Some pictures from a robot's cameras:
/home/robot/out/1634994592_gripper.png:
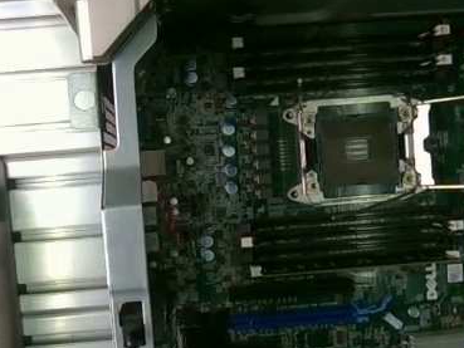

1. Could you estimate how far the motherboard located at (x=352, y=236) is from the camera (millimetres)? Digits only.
364
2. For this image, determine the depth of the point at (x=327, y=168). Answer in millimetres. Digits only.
361
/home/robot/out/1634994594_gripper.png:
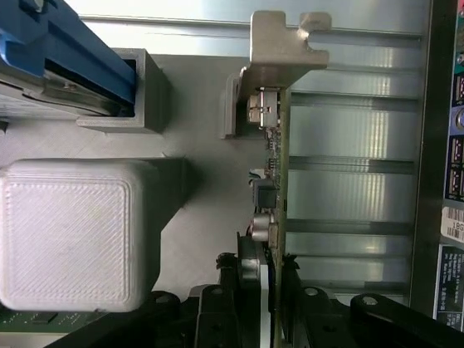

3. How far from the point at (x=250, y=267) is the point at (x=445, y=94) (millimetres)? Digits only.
156
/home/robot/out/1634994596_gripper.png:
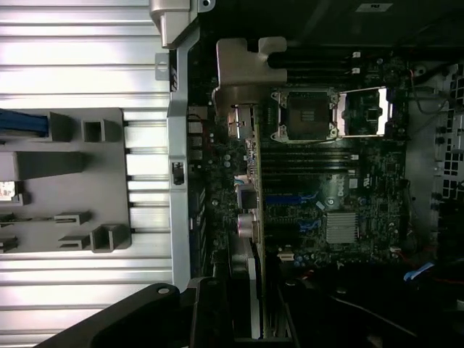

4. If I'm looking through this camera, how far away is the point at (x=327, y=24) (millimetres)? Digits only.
316
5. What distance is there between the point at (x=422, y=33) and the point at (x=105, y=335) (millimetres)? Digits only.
425
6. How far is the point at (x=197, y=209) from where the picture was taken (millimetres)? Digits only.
296
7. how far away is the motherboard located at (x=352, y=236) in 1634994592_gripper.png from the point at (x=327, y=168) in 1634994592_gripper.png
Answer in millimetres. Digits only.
52
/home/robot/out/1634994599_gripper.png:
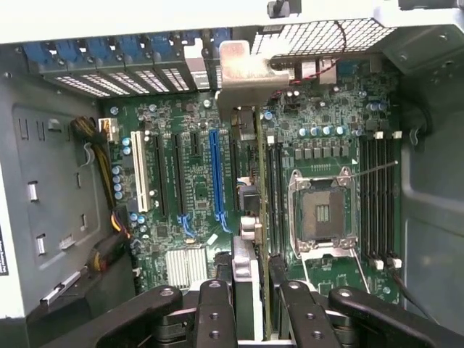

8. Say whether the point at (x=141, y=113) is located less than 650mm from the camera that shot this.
Yes
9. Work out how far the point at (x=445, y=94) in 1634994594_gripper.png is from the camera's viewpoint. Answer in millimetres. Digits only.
188
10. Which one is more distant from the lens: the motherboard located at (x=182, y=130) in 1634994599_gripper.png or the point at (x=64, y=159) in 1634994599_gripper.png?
motherboard located at (x=182, y=130) in 1634994599_gripper.png
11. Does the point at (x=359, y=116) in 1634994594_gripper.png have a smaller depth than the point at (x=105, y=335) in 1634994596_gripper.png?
No
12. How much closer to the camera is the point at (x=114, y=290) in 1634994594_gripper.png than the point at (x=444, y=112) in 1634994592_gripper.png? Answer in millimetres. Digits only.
313
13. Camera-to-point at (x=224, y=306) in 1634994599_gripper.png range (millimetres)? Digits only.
89
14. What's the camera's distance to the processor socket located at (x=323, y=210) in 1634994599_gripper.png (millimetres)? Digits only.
321
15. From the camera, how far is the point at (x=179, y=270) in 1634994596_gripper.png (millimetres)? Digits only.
258
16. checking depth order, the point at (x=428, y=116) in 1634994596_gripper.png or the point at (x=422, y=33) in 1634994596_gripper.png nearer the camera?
point at (x=422, y=33) in 1634994596_gripper.png
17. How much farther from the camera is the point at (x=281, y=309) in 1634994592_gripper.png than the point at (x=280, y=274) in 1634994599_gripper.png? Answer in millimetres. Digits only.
235
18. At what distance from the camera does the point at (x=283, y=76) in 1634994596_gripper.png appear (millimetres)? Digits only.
112
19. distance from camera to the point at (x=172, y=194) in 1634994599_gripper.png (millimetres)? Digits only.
315
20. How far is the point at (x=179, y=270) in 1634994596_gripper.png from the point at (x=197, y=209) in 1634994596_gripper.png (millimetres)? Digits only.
65
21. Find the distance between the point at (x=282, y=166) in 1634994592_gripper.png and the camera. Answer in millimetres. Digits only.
358
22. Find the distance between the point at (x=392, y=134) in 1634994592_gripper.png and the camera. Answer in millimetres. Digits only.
366
